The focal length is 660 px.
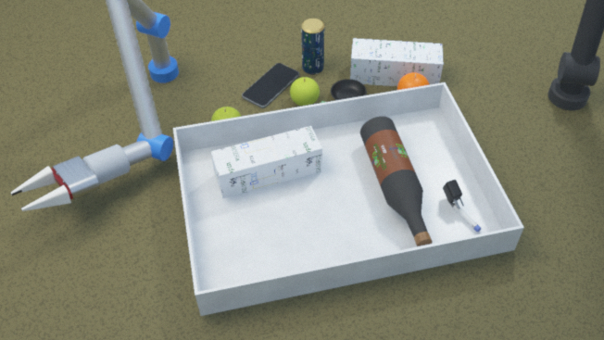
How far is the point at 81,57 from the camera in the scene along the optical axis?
1.633 meters

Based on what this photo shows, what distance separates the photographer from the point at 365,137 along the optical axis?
1373 millimetres

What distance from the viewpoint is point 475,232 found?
1278 mm

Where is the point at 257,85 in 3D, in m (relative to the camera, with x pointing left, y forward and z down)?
(0.106, 1.547, -0.199)

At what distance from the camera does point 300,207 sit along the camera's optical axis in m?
1.322

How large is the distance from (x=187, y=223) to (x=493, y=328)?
0.576 m

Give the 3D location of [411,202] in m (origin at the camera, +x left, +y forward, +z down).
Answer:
(-0.209, 1.251, 0.062)

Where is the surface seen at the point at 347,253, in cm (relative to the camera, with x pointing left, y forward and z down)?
(-8.7, 125.2, 15.8)

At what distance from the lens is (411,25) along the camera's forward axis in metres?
1.699

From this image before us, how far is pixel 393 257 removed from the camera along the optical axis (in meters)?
1.172

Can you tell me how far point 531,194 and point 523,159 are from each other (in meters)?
0.093

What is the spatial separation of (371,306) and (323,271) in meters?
0.111

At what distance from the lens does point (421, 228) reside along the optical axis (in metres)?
1.223

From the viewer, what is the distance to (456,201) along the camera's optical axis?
130.0cm

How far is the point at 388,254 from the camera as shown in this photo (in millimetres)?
1165
